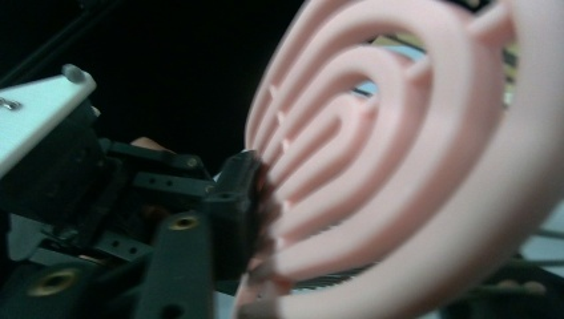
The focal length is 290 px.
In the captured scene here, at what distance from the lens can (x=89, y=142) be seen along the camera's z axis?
14.2cm

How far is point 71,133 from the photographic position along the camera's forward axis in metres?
0.13

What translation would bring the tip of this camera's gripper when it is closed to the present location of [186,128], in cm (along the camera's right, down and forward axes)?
(-36.3, -12.1, 96.8)

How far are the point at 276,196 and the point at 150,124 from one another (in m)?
1.05

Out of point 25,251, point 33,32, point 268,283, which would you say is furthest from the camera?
point 33,32

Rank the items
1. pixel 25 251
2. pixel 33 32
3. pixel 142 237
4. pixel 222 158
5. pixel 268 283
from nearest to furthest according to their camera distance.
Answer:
pixel 268 283
pixel 25 251
pixel 142 237
pixel 33 32
pixel 222 158

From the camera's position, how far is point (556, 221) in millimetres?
204

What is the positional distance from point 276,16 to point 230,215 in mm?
1125

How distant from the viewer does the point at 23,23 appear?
810mm

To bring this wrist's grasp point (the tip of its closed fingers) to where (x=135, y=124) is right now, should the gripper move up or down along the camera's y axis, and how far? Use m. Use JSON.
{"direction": "up", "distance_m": 0.128}

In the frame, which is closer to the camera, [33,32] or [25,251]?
[25,251]

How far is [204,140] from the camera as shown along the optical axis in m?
1.13

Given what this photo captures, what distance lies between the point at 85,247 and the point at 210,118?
1003mm

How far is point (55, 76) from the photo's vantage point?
857 mm

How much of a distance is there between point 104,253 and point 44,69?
98.2cm

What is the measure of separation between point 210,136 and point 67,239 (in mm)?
1016

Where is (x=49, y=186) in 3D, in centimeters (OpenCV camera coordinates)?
(-10.3, 1.2, 12.8)

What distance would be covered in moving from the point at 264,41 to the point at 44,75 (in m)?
0.70

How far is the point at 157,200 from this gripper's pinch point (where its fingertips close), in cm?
9.5

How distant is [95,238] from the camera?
13.6 centimetres

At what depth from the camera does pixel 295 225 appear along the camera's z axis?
99 mm

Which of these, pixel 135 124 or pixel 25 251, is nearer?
pixel 25 251

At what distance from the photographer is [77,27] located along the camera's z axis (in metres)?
0.84

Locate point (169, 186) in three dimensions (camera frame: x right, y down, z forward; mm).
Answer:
(-60, 15, 156)

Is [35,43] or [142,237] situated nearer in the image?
[142,237]

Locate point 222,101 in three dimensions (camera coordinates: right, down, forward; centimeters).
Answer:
(-22.2, -21.7, 109.3)
